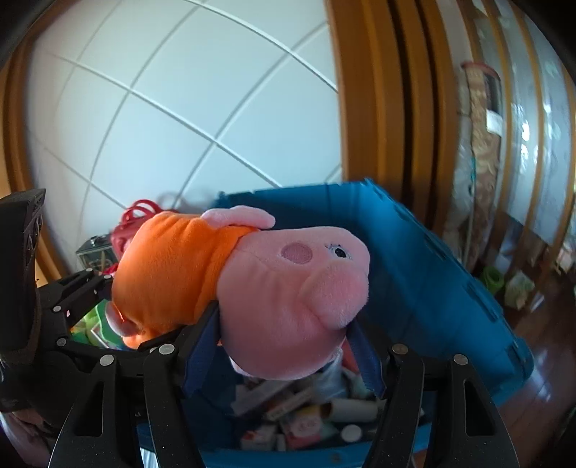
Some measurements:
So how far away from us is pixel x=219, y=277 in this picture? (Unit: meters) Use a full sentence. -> The camera sees pixel x=219, y=277 at a depth of 0.122 m.
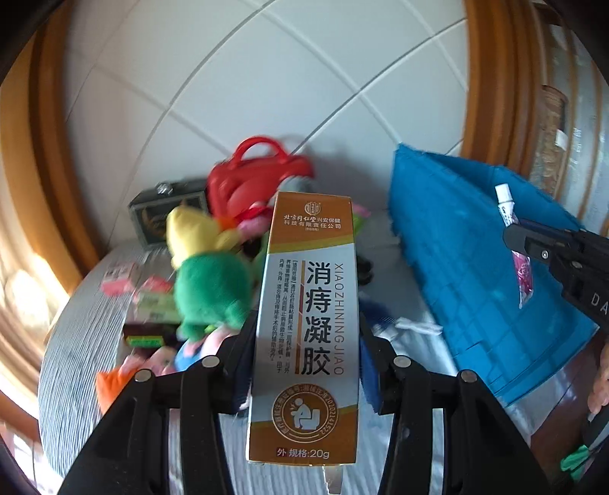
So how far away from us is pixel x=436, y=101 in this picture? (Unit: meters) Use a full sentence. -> The camera sees pixel x=436, y=101 at a depth of 0.636 m.
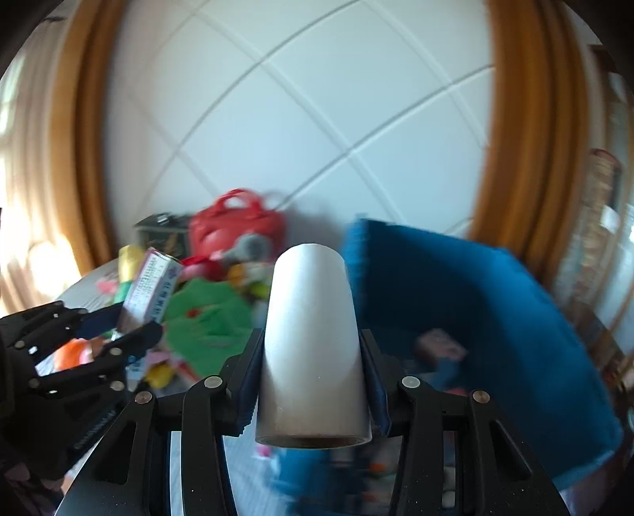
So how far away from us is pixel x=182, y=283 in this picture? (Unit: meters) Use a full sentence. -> The camera sees pixel x=182, y=283 at a depth of 0.529 m.
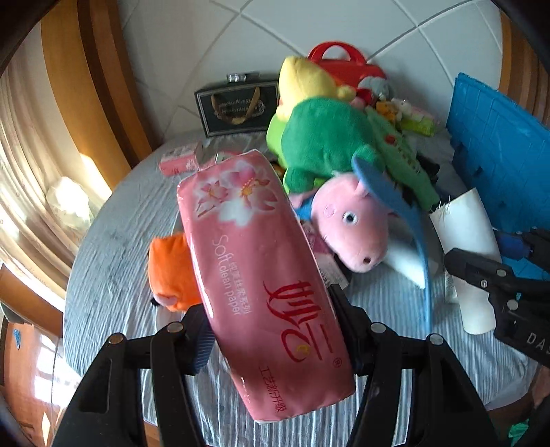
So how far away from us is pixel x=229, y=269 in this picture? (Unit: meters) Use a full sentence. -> The camera sees pixel x=229, y=269 at a depth of 0.084 m.
